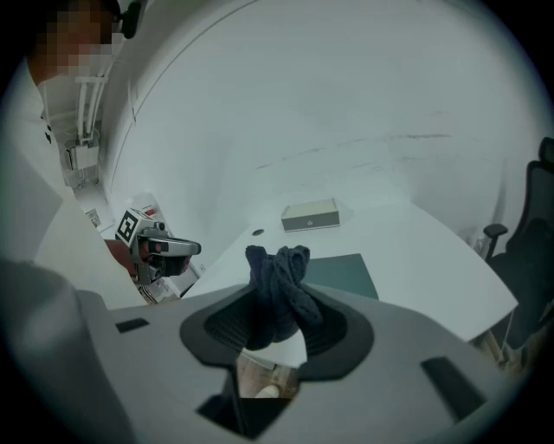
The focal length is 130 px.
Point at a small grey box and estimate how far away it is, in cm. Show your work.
Position in the image: (322, 213)
Edges: (281, 218), (338, 211)
Size in the image = √((338 - 281)² + (218 - 211)²) = 57 px
Physical size ≈ 22.3 cm
Depth = focal length × physical size / size in the image = 130 × 22.3 / 57 = 50.9 cm
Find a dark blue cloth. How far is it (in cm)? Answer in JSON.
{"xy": [281, 301], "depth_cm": 8.9}
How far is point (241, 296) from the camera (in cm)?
8.2
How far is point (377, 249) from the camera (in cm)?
30.4
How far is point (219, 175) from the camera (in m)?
0.678
